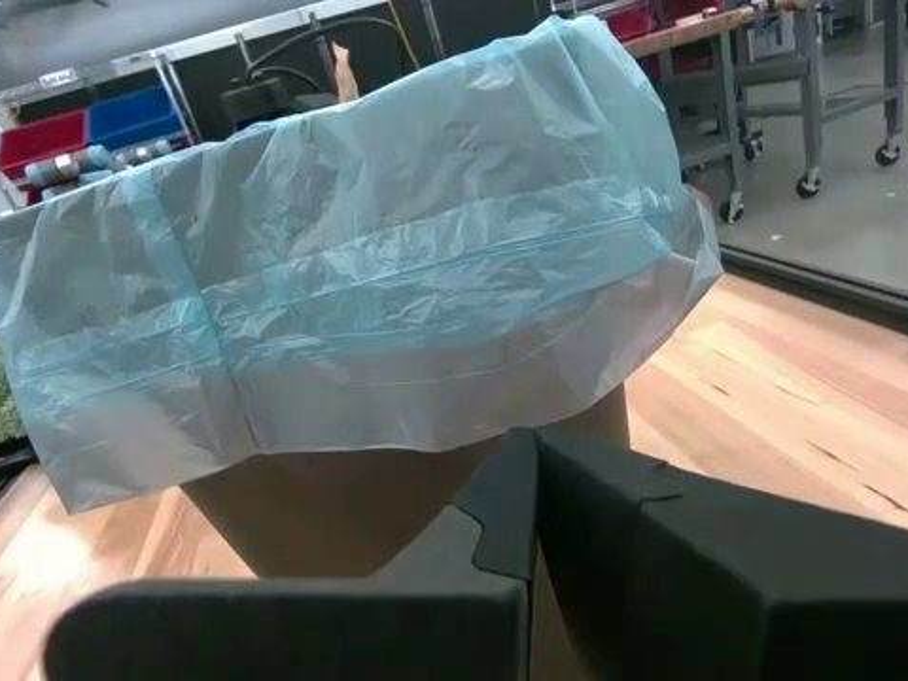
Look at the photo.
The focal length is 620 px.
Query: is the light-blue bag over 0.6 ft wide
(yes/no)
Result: No.
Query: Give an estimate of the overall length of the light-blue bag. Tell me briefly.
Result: Somewhere around 0.6 ft.
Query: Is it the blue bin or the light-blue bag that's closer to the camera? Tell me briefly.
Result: Closer: the light-blue bag
